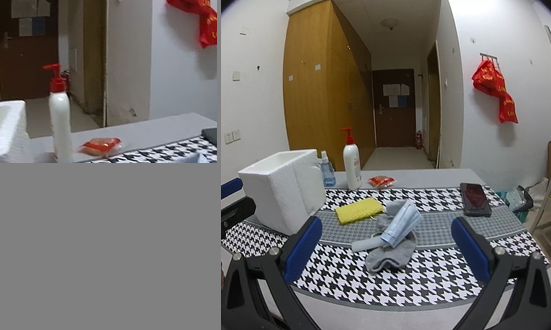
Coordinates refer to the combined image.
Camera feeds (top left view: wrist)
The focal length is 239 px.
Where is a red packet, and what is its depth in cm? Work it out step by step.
Location: (100, 146)
Endpoints: (80, 147), (118, 147)
Apparent span = 118 − 80 = 38 px
Real span ≈ 8.2 cm
Depth = focal length × real span ÷ apparent span = 239 × 8.2 ÷ 38 = 51.6 cm
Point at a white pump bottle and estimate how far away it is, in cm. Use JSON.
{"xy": [60, 121], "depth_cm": 42.3}
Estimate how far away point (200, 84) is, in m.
1.726
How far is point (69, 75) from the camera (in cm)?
382.9
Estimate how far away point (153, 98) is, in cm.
158.5
